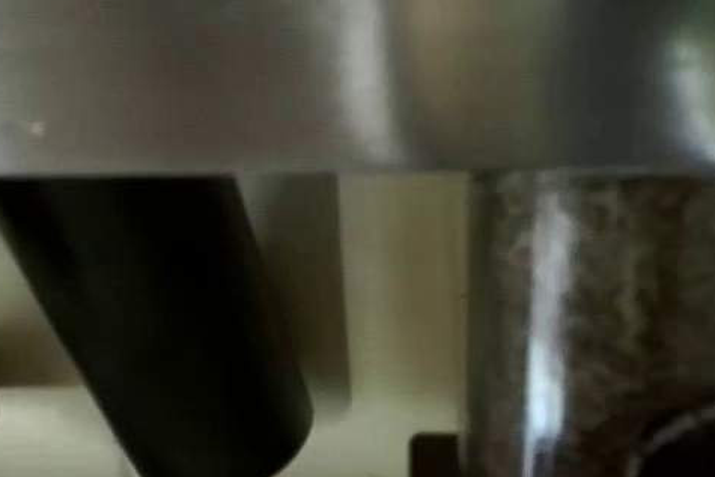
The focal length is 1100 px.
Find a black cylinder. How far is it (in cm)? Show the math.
Location: (137, 255)
Endpoints: (73, 356), (261, 261)
Apparent span = sqrt((261 - 73)**2 + (356 - 261)**2) = 211 px
True span ~ 3.6 cm
Distance = focal length * true span / apparent span = 1100 * 3.6 / 211 = 18.8 cm
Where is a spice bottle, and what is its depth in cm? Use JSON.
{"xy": [632, 443], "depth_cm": 13.4}
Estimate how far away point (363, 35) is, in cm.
11.0
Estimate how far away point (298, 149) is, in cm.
11.7
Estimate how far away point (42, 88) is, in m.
0.123
